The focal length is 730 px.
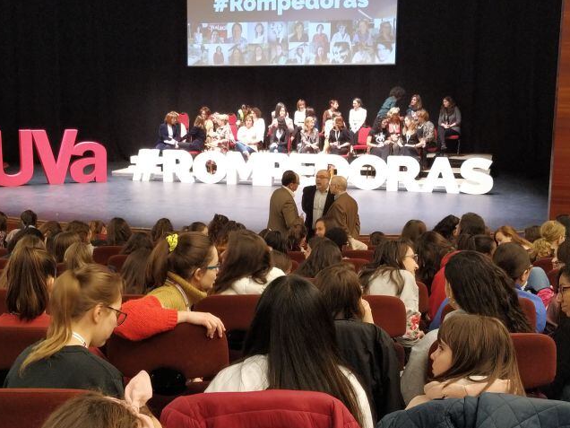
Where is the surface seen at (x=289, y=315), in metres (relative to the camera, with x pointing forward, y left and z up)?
(2.05, -0.01, -0.28)

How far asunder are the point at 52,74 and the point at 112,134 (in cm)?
180

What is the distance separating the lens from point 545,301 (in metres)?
4.19

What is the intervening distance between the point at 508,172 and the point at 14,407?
43.4 ft

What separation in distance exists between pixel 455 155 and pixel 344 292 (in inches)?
427

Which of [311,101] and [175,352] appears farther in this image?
[311,101]

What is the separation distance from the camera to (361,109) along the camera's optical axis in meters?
14.0

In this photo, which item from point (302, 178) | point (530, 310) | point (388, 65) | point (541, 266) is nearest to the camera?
point (530, 310)

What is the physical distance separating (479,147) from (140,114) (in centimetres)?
709

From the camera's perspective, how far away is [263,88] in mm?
15031

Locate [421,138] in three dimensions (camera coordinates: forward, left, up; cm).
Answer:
(1274, -234, 130)

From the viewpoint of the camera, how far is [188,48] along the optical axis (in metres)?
14.6

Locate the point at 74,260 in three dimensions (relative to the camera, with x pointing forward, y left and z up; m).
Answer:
(4.05, 1.18, -0.26)

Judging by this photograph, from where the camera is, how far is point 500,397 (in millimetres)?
1706

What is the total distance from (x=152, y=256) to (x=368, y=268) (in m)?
1.30

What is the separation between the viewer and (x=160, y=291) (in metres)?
3.22

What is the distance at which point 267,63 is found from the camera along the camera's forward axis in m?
14.0

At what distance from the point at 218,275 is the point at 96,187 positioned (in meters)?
8.47

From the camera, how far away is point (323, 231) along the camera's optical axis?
6.68m

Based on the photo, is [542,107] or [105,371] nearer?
[105,371]

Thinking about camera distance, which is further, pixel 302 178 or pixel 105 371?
pixel 302 178

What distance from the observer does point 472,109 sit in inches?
553

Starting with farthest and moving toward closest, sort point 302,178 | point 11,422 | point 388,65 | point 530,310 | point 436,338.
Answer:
1. point 388,65
2. point 302,178
3. point 530,310
4. point 436,338
5. point 11,422
